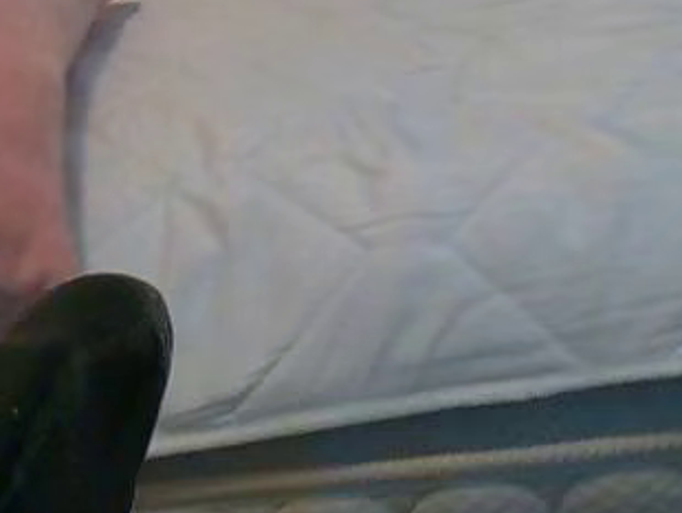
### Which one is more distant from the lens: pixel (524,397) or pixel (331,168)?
Pixel (331,168).

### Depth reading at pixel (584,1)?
55.9 cm.

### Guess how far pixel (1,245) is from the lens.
36.3 cm.

